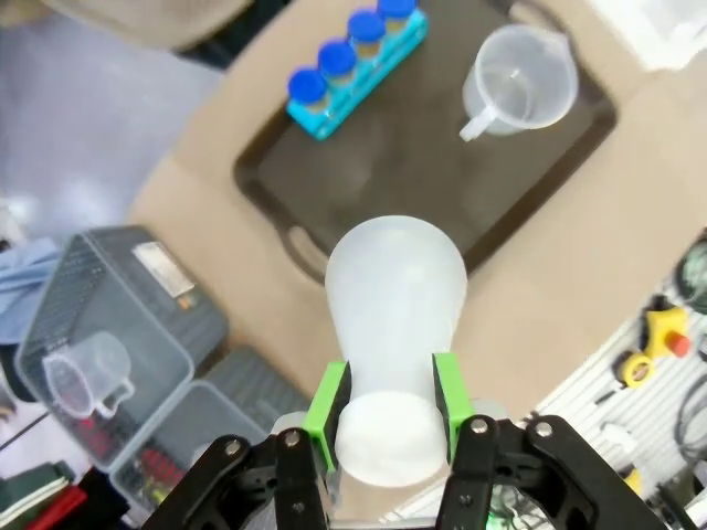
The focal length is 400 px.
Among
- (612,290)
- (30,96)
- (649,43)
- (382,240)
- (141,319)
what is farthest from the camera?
(30,96)

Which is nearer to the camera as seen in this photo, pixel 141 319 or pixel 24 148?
pixel 141 319

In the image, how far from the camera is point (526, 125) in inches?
12.43

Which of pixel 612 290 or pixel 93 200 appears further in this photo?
pixel 93 200

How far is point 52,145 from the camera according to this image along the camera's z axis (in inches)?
57.80

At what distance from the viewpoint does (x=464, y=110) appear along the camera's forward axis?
1.378 ft

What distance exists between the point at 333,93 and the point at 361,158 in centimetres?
9.0

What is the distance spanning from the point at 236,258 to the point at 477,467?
1.493ft

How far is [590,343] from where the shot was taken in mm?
471

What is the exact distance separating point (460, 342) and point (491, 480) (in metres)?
0.424

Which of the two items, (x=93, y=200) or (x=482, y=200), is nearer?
(x=482, y=200)

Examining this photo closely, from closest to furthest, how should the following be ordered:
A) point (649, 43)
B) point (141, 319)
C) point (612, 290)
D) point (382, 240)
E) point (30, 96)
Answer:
1. point (382, 240)
2. point (649, 43)
3. point (612, 290)
4. point (141, 319)
5. point (30, 96)

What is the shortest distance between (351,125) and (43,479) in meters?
1.412

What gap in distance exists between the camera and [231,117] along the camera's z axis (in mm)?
455

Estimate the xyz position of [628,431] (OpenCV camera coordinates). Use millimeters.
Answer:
(524, 311, 611)

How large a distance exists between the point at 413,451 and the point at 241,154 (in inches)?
15.73

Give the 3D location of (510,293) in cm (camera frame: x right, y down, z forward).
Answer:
(18.7, 2.7, 46.7)

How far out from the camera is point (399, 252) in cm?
19.5

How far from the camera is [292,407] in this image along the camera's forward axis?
48.3cm

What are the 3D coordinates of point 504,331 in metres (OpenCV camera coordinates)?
(0.184, 0.076, 0.480)

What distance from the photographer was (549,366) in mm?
484

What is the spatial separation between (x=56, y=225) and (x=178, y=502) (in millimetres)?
2056

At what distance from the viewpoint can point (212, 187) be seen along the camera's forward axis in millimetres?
479
